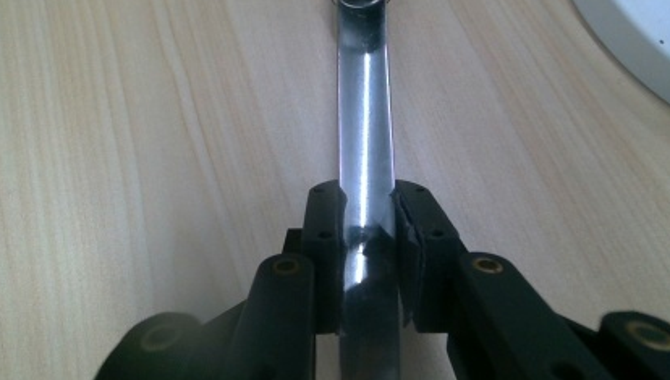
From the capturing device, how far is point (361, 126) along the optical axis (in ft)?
0.317

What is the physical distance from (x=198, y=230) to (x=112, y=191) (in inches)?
1.32

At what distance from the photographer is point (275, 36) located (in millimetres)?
133

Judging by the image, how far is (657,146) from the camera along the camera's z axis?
11.8cm

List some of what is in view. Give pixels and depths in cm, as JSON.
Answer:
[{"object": "shiny handle", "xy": [366, 117], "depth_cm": 9.7}]

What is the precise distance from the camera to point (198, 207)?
0.383 feet

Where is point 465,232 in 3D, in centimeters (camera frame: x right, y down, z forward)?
(4.2, 1.3, 11.2)

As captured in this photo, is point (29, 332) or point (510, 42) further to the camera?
point (510, 42)

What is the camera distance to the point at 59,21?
0.136 m

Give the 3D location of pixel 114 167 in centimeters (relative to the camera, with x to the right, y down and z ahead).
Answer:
(-7.6, -0.8, 12.1)

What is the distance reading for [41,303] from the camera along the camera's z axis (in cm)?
11.1

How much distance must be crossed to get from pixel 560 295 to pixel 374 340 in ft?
0.219

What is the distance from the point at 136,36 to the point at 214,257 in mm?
92

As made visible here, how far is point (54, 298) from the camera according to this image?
0.111m

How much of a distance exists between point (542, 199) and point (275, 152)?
0.295ft

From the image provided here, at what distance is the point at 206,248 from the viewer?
113 millimetres

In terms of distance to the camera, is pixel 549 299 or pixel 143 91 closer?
pixel 549 299
